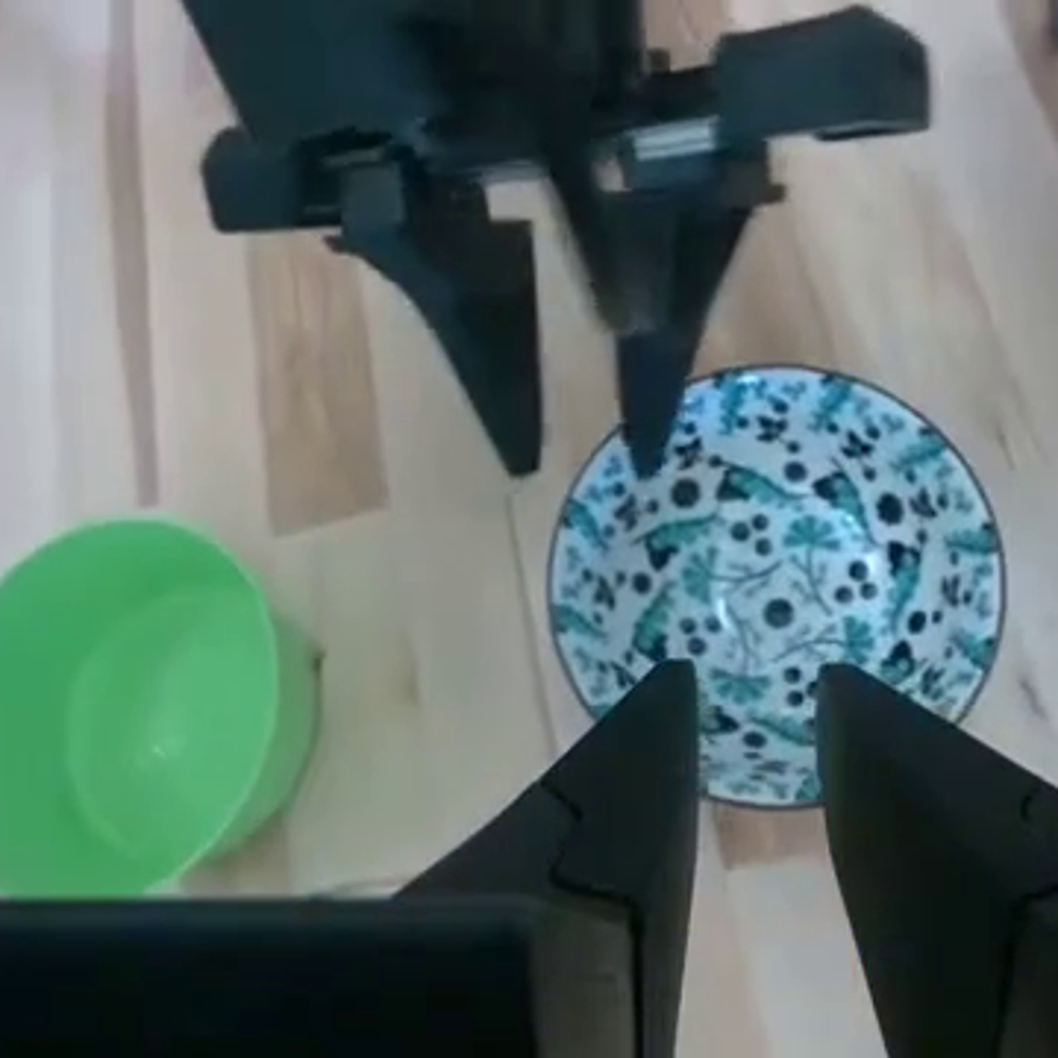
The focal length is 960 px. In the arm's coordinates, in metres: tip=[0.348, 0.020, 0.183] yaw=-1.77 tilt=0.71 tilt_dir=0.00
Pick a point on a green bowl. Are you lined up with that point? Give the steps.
Green bowl: at (121, 721)
Spot straight below the gripper: (805, 803)
Offset right in the image: about -0.233 m
Offset up in the image: about 0.028 m
Image right, in the arm's axes = (cos(yaw), sin(yaw)) = (cos(-1.77), sin(-1.77)) = (-0.198, -0.980)
Image up, in the arm's axes = (-sin(yaw), cos(yaw)) = (0.980, -0.198)
Move = offset right * image right + offset up * image up = -0.233 * (-0.198, -0.980) + 0.028 * (0.980, -0.198) = (0.074, 0.223) m
Goal = tip + move = (0.348, 0.020) + (0.074, 0.223) = (0.422, 0.243) m
Distance to move = sqrt(0.074^2 + 0.223^2) = 0.235 m
Lined up (within 0.02 m)? 0.235 >= 0.02, so no
